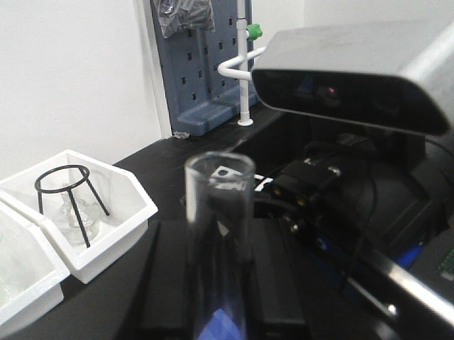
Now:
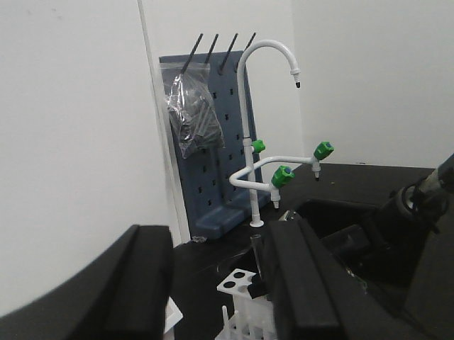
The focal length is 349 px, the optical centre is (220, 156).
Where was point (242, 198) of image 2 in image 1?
[232, 95]
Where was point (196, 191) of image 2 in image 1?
[179, 82]
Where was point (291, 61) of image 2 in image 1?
out of view
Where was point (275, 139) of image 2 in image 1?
[273, 31]
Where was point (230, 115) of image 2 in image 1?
out of view
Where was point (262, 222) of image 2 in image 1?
[251, 121]
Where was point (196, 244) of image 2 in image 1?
[177, 140]
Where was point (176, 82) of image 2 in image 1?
out of view
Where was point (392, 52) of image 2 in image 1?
out of view
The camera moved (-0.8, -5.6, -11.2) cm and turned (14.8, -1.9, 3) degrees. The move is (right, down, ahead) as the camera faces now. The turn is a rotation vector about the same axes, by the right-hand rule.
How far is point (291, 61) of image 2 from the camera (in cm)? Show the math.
Match in image 1: out of view, so can't triangulate
Depth by eye ≈ 87.4 cm
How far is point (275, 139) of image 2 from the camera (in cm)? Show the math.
Match in image 1: (273, 31)
Lens distortion: small
Without the rotation = (273, 31) rotated by (-14.8, 1.9, -3) degrees = (278, 123)
Parallax in y = 123 - 139 = -16 px
Pixels from centre = 123 - 156 = -33 px
Depth = (focal length * move down - pixels from centre * move ahead) / parallax = (349 * (-5.6) - (-33) * (-11.2)) / (-16) = (-1954.4 - 369.6) / (-16) = -2324 / (-16) = 145.2 cm
